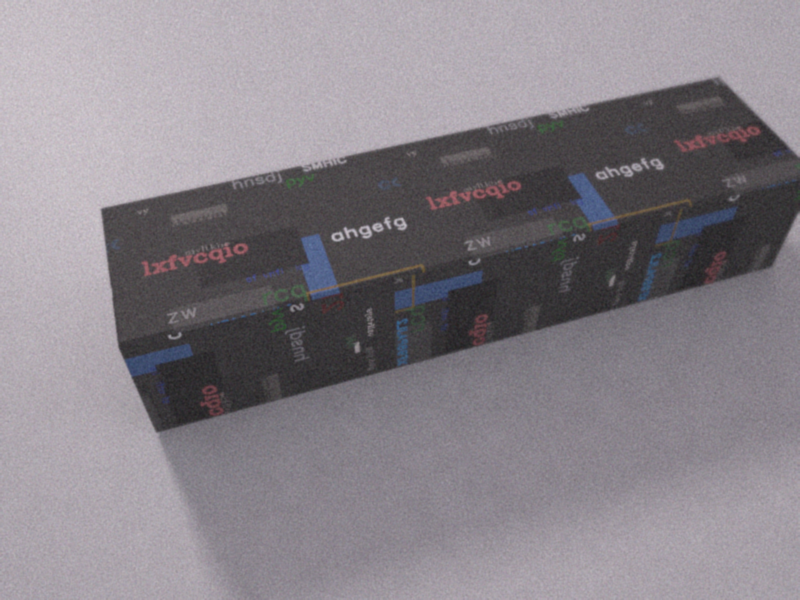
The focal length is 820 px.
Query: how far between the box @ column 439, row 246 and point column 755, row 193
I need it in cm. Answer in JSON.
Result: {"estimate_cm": 8.5}
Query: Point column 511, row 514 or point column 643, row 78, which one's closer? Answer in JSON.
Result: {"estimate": "point column 511, row 514"}
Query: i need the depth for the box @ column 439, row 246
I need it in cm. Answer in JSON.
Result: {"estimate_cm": 19.8}
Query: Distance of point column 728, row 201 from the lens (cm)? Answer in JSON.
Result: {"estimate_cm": 21.1}
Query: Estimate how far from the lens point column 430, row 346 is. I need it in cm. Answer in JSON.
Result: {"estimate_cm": 21.6}
